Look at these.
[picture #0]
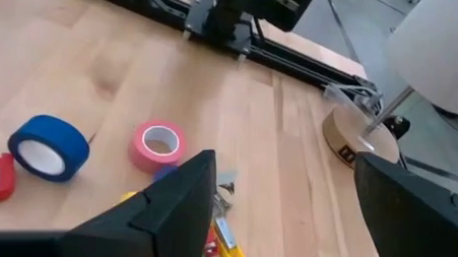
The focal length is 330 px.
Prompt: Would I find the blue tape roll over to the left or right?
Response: left

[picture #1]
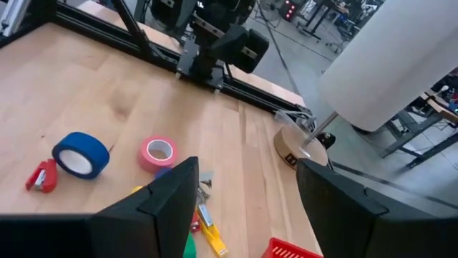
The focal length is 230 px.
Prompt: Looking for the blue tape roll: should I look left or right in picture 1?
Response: left

